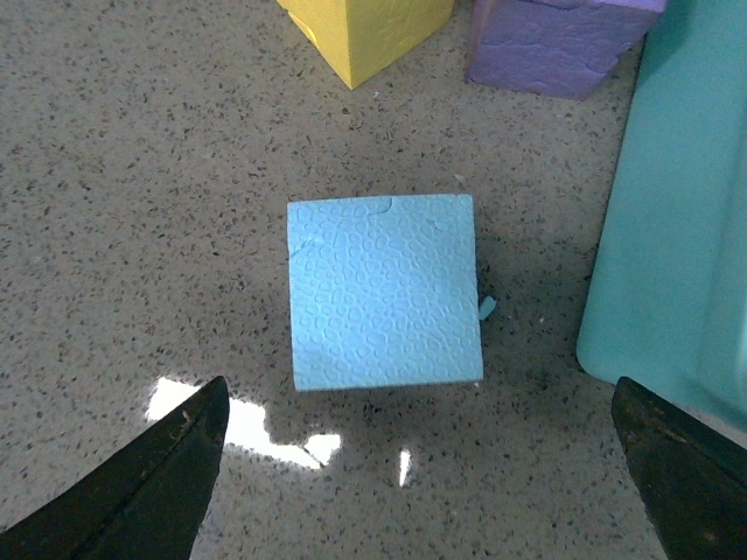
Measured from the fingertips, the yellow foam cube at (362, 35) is 13.9 centimeters away.
